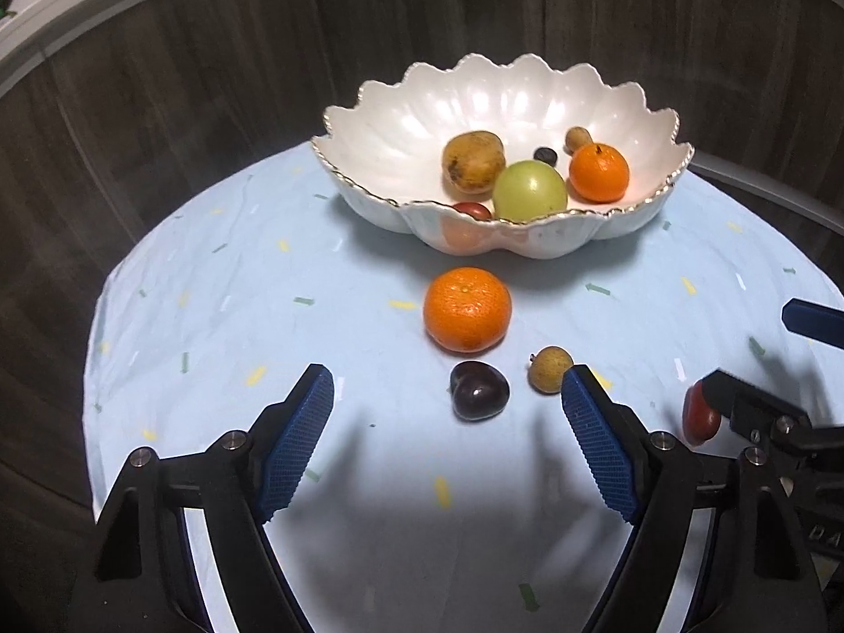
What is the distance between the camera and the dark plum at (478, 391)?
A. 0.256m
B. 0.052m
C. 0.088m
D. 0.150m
D.
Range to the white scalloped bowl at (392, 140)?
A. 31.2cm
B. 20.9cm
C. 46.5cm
A.
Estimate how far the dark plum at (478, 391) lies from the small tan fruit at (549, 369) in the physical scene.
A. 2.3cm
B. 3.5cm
B.
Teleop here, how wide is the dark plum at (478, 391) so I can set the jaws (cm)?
2.7cm.
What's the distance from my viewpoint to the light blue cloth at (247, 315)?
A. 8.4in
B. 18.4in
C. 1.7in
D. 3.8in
A.
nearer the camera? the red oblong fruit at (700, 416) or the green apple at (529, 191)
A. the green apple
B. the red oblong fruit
B.
